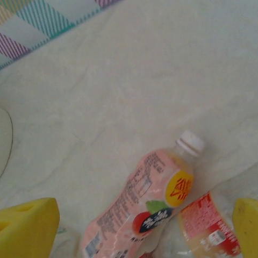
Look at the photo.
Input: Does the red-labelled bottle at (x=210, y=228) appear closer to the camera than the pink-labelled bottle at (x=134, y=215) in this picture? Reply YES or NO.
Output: YES
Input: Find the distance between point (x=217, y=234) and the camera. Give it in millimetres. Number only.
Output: 182
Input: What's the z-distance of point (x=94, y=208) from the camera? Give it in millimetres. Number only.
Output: 345
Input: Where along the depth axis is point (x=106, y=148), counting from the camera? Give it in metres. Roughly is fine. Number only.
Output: 0.36
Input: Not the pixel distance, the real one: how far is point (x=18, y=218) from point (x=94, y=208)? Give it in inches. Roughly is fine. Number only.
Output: 11
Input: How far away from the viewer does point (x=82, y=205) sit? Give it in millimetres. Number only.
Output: 361
